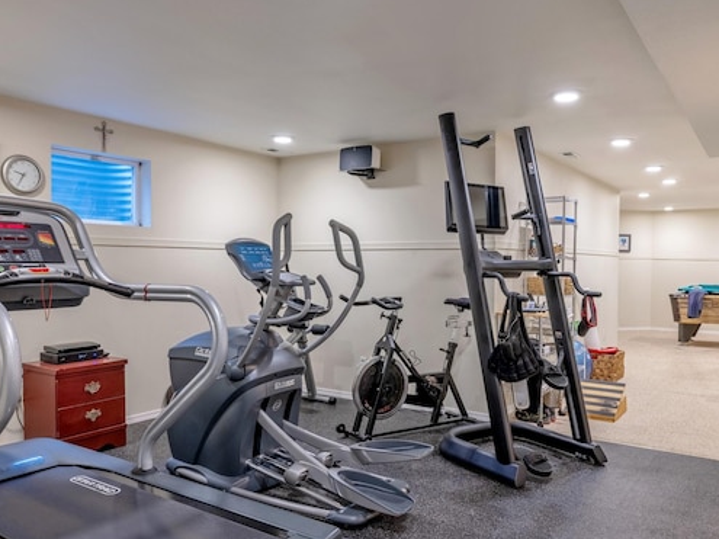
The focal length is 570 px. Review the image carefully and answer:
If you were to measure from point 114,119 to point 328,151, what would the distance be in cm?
189

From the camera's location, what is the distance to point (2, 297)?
2083mm

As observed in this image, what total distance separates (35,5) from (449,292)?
339 cm

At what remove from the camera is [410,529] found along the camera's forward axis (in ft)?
8.92

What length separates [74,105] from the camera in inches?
162

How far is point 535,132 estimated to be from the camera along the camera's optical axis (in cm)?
464

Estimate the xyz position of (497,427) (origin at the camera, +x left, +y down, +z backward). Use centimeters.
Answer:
(-81, 93, -330)

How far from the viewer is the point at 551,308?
3.77 meters

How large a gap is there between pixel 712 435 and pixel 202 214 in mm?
4524

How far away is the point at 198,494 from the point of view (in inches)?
85.2

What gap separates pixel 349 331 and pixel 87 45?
327 centimetres

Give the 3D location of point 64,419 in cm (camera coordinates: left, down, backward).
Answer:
(185, 94, -371)

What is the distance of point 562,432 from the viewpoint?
13.9 feet

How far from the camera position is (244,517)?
197 centimetres

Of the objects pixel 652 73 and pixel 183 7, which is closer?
pixel 183 7

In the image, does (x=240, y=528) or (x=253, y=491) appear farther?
(x=253, y=491)

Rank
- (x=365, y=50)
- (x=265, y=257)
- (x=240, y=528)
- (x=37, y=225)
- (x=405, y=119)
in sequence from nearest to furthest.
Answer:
(x=240, y=528), (x=37, y=225), (x=365, y=50), (x=265, y=257), (x=405, y=119)

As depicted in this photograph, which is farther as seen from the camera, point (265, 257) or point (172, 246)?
point (172, 246)

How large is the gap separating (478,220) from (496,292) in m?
0.82

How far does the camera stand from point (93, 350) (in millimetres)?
4008

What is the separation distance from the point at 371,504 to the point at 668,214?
9.83 meters

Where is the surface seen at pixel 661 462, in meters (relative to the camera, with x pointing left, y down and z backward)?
(-1.95, 1.24, -3.56)

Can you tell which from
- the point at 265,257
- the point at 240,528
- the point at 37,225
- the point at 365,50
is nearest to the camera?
the point at 240,528
